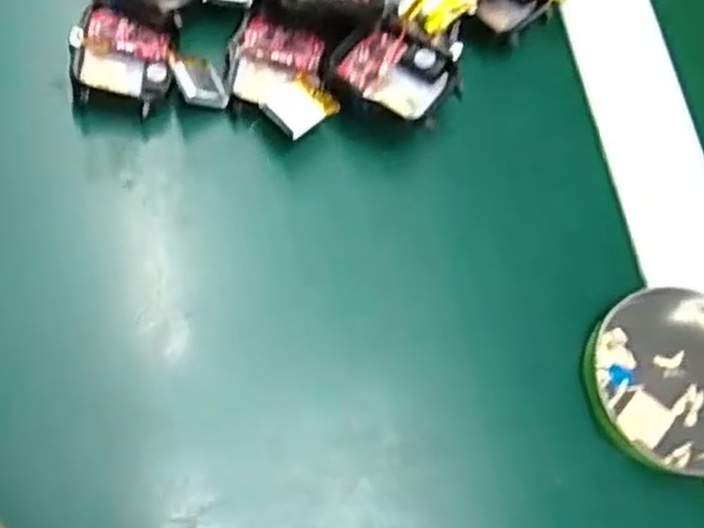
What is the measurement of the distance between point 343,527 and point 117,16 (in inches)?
8.09

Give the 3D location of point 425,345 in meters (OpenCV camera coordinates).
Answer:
(0.025, 0.029, 0.280)

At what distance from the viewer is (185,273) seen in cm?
27.2

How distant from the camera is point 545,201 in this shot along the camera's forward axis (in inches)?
12.36

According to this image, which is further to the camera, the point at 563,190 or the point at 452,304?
the point at 563,190

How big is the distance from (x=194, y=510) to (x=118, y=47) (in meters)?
0.174

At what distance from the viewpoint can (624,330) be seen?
0.302m

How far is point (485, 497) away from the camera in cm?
26.9

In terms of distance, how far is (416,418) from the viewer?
0.894ft

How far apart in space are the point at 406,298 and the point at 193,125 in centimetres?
10.4

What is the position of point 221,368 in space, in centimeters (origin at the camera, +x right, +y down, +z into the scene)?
(-4.5, 3.6, 26.1)

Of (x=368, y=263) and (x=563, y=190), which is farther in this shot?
(x=563, y=190)

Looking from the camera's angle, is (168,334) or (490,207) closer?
(168,334)

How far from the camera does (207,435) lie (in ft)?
0.826

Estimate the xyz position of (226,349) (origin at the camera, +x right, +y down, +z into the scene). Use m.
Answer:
(-0.044, 0.030, 0.264)

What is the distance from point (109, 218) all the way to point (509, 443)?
0.164m

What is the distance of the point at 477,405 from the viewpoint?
0.279m

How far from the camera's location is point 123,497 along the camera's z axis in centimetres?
23.9

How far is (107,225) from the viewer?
0.274 m

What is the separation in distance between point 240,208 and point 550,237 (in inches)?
4.60

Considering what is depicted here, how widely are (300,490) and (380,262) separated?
86mm
